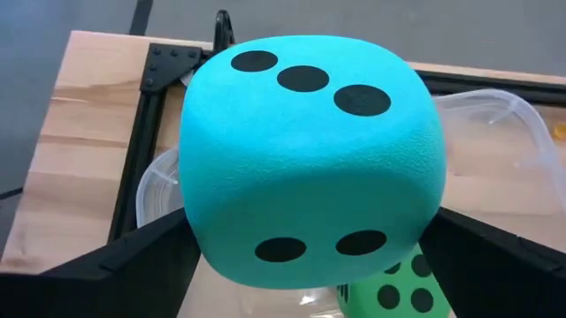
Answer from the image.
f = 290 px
End effector frame, image vertical: up or down toward the teal die seen at (309,159)? Tell me briefly.

Needs to go up.

Work out how far left or right the teal die seen at (309,159) is from the claw. Tell me briefly.

Something like 0.4 cm left.

